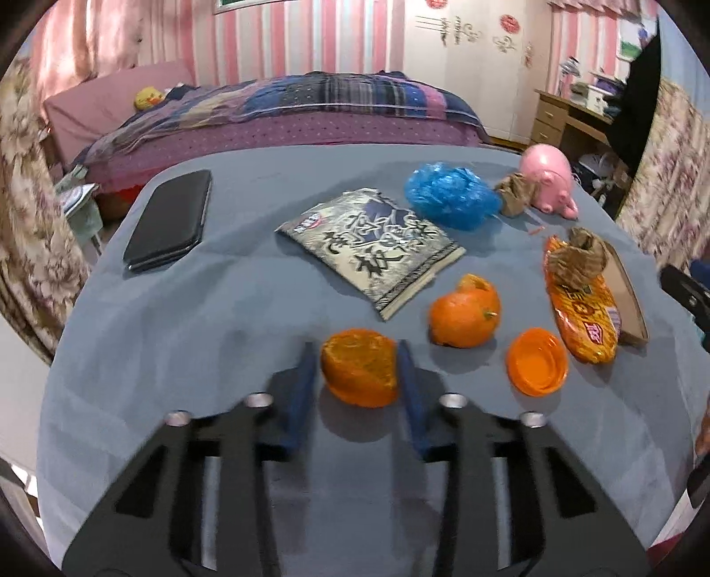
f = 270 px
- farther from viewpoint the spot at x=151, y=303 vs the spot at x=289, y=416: spot at x=151, y=303
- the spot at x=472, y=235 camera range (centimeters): 22.5
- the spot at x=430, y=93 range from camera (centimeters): 94.5
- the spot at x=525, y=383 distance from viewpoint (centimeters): 11.9
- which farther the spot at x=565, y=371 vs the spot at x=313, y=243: spot at x=313, y=243
